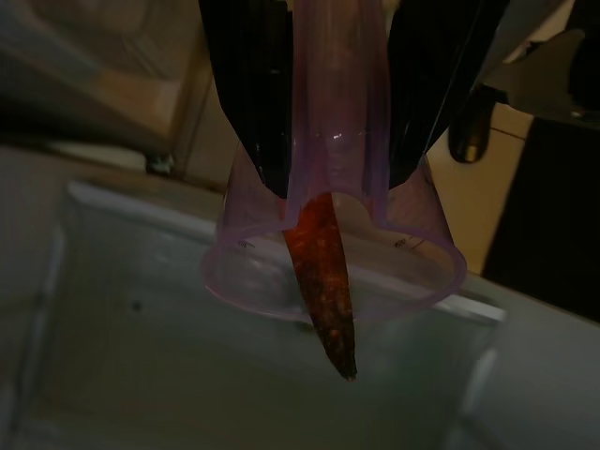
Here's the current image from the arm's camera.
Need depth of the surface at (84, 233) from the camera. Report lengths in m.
Approximately 0.385 m.
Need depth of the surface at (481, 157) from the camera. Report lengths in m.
Approximately 0.702 m.
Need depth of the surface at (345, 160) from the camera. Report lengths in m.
Approximately 0.090 m.
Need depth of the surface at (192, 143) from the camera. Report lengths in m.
Approximately 0.657 m.
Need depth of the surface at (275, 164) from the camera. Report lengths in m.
Approximately 0.085 m.
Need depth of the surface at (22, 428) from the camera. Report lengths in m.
Approximately 0.379 m.
